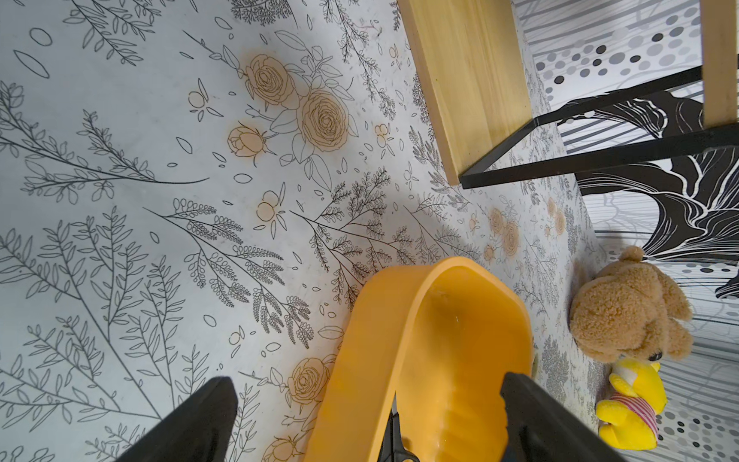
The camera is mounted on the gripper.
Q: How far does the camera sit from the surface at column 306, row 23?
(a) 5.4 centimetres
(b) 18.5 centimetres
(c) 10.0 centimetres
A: (b)
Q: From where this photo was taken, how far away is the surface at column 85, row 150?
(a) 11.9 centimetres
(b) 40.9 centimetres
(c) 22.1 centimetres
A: (a)
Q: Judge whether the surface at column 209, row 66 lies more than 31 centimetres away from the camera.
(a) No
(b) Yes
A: (a)
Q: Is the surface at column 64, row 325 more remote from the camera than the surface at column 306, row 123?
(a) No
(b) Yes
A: (a)
